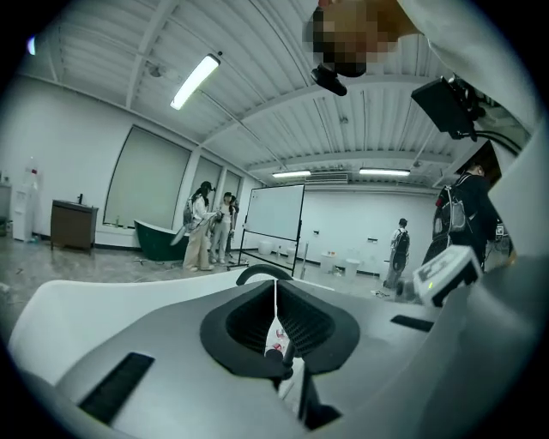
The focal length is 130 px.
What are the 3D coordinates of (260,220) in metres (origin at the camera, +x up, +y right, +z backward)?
(-0.046, -0.410, -3.363)

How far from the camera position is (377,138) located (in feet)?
9.216

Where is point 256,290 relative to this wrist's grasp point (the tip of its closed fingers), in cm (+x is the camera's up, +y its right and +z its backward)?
(0.3, -2.2, 2.5)

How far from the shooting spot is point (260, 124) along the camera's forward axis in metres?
3.286

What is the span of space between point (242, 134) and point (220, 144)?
1.076 m

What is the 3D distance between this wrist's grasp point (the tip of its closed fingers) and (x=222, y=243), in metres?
3.888

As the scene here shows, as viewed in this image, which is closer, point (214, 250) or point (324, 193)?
point (214, 250)

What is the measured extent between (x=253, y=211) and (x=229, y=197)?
90.4 cm

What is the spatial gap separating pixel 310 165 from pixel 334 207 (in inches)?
81.23

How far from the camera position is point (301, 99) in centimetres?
215.2

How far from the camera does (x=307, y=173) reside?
4691mm

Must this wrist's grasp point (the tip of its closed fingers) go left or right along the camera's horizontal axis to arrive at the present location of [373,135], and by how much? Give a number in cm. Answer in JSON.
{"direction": "right", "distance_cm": 272.6}

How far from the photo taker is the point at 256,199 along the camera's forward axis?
3627 mm

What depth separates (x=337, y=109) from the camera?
2349mm

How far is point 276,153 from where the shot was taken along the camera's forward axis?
4.569m

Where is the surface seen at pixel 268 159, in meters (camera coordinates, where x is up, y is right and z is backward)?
(2.434, -0.322, -4.952)

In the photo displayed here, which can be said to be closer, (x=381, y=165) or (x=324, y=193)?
(x=381, y=165)

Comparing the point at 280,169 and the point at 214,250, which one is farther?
the point at 280,169

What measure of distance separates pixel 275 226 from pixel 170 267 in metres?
2.757

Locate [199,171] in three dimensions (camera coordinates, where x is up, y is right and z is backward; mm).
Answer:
(1783, -2888, -4315)

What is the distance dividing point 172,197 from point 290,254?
4.766 meters

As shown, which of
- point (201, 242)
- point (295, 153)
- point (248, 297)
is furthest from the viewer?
point (295, 153)

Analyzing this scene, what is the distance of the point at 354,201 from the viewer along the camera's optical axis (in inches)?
195.49

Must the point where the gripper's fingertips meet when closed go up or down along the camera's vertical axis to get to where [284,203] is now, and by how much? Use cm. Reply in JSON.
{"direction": "up", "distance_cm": 42.8}

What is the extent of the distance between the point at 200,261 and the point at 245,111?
13.447 ft

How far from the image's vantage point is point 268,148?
4.210 meters

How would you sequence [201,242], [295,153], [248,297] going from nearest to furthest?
1. [248,297]
2. [201,242]
3. [295,153]
